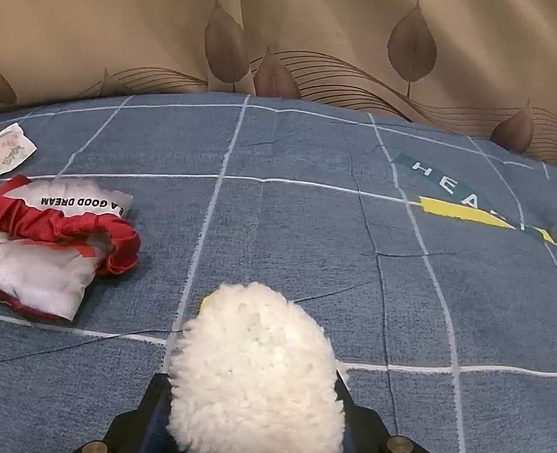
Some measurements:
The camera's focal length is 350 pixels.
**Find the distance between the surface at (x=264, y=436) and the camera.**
Looks like 7.5 centimeters.

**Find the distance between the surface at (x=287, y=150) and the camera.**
Looks like 25.1 centimeters.

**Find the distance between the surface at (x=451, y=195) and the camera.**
Looks like 23.9 centimeters.

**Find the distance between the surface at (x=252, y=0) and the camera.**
Looks like 27.9 centimeters.

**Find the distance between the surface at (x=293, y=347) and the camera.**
Looks like 8.9 centimeters.

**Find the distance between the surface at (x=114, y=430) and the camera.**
Looks like 6.9 centimeters.

